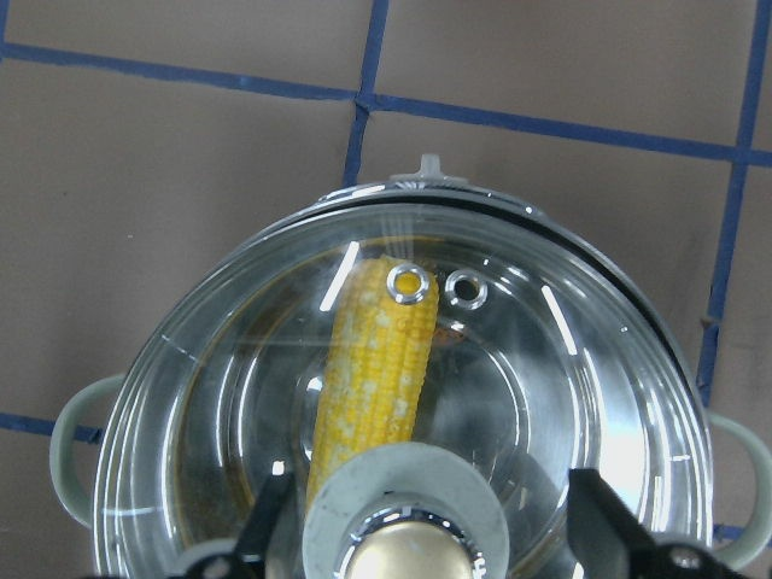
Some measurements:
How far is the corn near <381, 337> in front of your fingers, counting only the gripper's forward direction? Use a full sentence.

The approach-axis offset between the TCP and the corn near <381, 337> is 10.1 centimetres.

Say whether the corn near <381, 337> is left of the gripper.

yep

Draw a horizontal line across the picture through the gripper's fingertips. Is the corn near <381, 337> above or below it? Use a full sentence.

The corn near <381, 337> appears above the gripper's fingertips in the picture.

